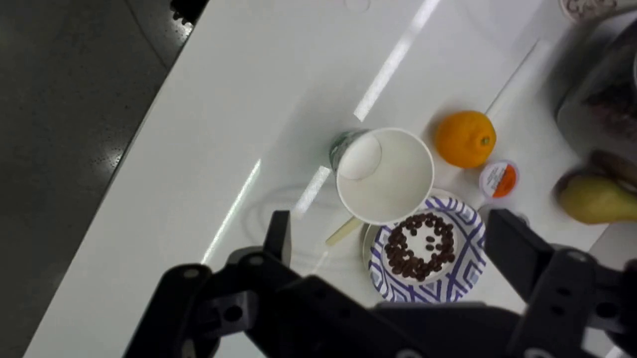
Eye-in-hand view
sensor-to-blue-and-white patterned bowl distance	0.46 m.
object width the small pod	0.05 m.
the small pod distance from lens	0.41 m.
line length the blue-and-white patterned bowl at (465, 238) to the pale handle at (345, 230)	0.15 m.
